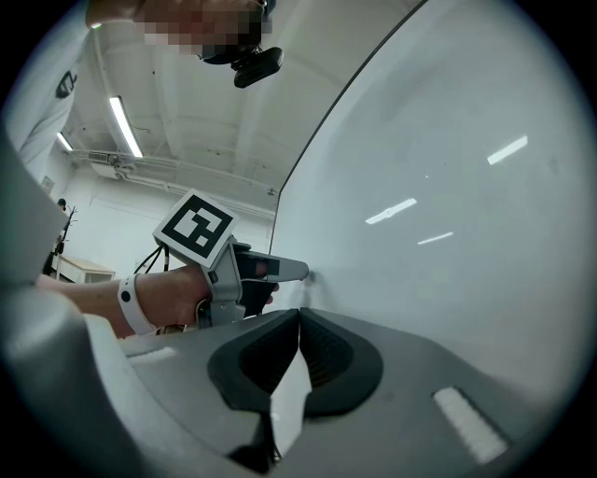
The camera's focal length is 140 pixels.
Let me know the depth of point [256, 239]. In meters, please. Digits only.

3.359

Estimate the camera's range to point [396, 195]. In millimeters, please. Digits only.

110

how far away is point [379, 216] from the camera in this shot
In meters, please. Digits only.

0.126

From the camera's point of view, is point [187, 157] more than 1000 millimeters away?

yes

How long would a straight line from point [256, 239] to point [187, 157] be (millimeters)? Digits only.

2742

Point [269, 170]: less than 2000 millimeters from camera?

no

